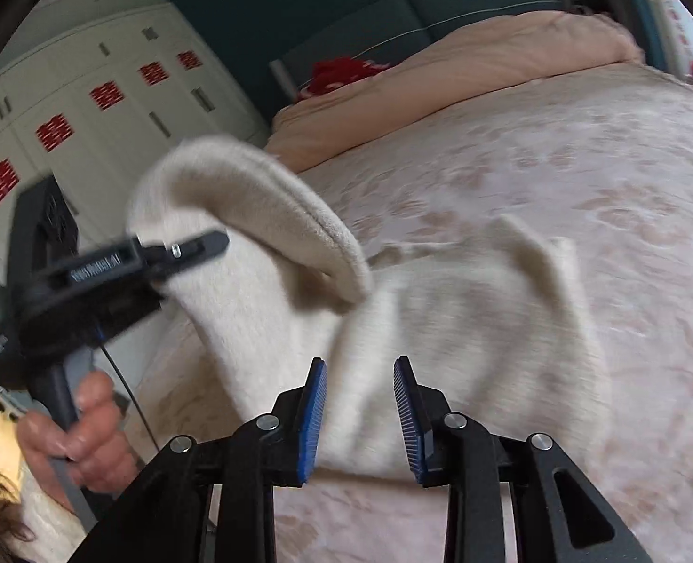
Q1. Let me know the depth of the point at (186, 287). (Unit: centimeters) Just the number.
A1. 17.8

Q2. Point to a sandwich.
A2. Not in the image

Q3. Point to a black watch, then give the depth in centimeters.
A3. Black watch not visible

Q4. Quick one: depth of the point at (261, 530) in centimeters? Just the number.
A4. 4.2

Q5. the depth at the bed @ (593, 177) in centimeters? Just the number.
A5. 27.1

